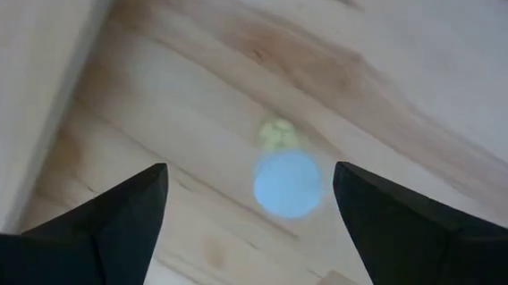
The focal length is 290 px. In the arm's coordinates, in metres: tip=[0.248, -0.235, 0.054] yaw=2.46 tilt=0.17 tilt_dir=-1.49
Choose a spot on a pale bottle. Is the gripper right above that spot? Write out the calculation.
Pale bottle: at (286, 180)
Where the gripper would land: (253, 174)
Gap right in the image: about 0.013 m
Gap up in the image: about -0.002 m
Image right, in the arm's axes = (cos(yaw), sin(yaw)) = (cos(2.46), sin(2.46)) = (-0.777, 0.630)
Image up, in the arm's axes = (-sin(yaw), cos(yaw)) = (-0.630, -0.777)
Move = gap right * image right + gap up * image up = 0.013 * (-0.777, 0.630) + (-0.002) * (-0.630, -0.777) = (-0.009, 0.010) m
Target = tip + move = (0.248, -0.235) + (-0.009, 0.010) = (0.239, -0.225) m
Distance to move = sqrt((-0.009)^2 + 0.010^2) = 0.013 m
Lined up (within 0.02 m)? 0.013 < 0.02, so yes
